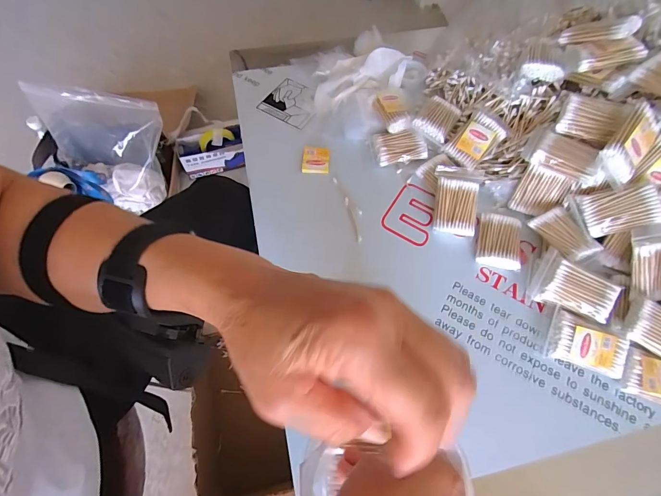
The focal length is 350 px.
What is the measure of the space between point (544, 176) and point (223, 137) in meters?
0.84

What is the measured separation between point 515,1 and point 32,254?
26.86 inches

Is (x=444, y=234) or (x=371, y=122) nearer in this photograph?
(x=444, y=234)

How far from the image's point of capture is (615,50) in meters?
0.43

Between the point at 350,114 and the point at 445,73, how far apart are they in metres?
0.18

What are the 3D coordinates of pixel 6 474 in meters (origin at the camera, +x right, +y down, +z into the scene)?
(-0.154, 0.108, 0.164)

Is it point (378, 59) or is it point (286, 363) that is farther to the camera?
point (378, 59)

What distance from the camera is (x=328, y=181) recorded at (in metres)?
0.52

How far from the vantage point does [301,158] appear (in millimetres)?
536

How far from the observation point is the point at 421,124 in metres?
0.51

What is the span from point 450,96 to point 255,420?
2.485 ft

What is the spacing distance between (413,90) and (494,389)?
1.546 feet

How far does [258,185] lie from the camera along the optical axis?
53.9cm

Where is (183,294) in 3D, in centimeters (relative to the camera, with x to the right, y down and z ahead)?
(-7.7, 2.5, 18.1)

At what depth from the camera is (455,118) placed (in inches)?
21.16

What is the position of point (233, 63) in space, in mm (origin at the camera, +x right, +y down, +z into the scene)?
(-195, -371, 695)

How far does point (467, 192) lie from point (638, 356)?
27.1cm

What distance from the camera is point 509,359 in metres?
0.41

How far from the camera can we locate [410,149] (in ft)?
1.71

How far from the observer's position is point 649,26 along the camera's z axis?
44.0 centimetres

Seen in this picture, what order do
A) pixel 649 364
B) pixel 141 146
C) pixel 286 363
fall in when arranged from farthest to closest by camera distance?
pixel 141 146 > pixel 649 364 > pixel 286 363

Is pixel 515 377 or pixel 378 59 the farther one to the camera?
pixel 378 59

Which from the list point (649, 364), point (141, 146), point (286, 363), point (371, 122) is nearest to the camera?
point (286, 363)
